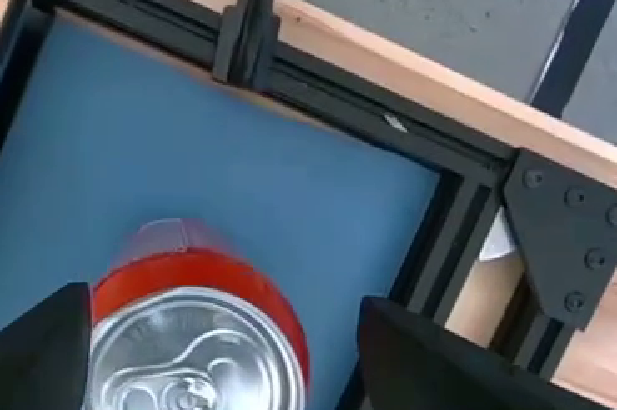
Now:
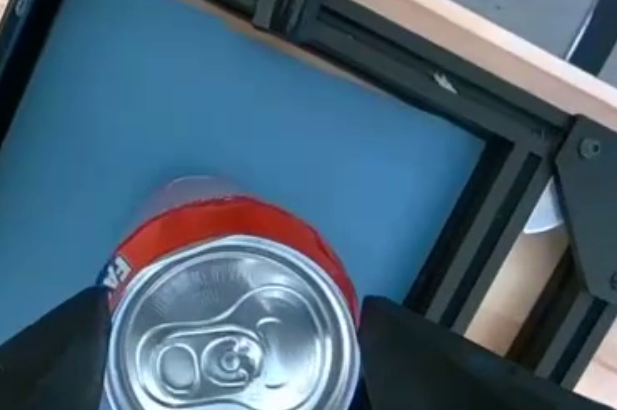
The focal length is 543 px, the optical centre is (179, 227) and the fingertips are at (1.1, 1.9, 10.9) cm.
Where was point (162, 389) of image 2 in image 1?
out of view
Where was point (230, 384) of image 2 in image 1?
out of view
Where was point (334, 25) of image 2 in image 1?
[289, 74]
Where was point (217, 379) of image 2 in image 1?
out of view
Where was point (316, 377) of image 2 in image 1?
out of view
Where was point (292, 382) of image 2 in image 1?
out of view
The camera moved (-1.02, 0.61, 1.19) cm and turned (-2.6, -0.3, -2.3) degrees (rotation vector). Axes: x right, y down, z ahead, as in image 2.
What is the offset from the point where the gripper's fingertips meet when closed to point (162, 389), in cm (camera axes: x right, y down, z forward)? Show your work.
Match in image 1: out of view, so can't triangulate
Depth ≈ 10.6 cm
Right of the camera = (x - centre x) * depth / focal length = (162 - 179) * 10.6 / 543 = -0.3 cm
Down from the camera = (y - centre y) * depth / focal length = (389 - 227) * 10.6 / 543 = 3.2 cm
Offset = (right, down, depth) - fingertips = (-0.3, 3.2, 10.6) - (1.1, 1.9, 10.9) = (-1.4, 1.3, -0.3) cm
Between the fingers? maybe
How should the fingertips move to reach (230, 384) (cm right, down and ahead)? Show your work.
Match in image 1: out of view, so can't triangulate
Depth ≈ 10.6 cm
Right of the camera = (x - centre x) * depth / focal length = (230 - 179) * 10.6 / 543 = 1.0 cm
Down from the camera = (y - centre y) * depth / focal length = (384 - 227) * 10.6 / 543 = 3.1 cm
Offset = (right, down, depth) - fingertips = (1.0, 3.1, 10.6) - (1.1, 1.9, 10.9) = (-0.1, 1.2, -0.3) cm
Between the fingers? maybe
